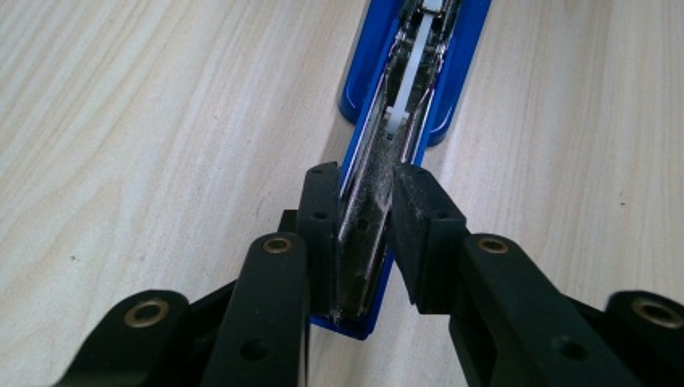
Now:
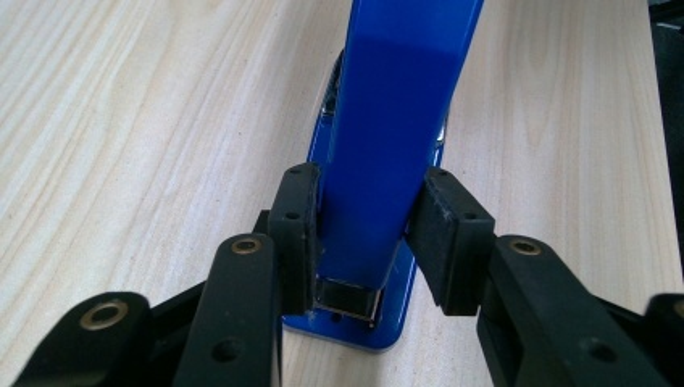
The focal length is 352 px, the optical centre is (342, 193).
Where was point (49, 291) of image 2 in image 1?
[148, 80]
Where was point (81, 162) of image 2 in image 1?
out of view
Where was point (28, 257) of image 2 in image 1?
[128, 53]
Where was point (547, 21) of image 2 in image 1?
out of view
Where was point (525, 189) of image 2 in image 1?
[558, 43]
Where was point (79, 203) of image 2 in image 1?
[170, 17]
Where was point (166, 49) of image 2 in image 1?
out of view
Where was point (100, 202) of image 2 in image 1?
[188, 17]
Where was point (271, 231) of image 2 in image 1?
on the gripper
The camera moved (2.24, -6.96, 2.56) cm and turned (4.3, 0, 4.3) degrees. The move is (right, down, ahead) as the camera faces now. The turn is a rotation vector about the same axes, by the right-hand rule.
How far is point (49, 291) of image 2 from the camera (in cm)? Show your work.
In image 1: (148, 80)
Lens distortion: small
Corrected for the turn = (148, 80) rotated by (-4.3, 0, -4.3) degrees = (145, 123)
Disparity in y = 123 − 291 = -168 px
Pixels from centre = 123 − 193 = -70 px
Depth = (focal length × move down − pixels from centre × move ahead) ÷ disparity = (352 × (-6.96) − (-70) × 2.56) ÷ (-168) = (-2449.92 − (-179.2)) ÷ (-168) = -2270.72 ÷ (-168) = 13.5 cm
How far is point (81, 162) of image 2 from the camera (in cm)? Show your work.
In image 1: out of view, so can't triangulate
Depth ≈ 15.3 cm
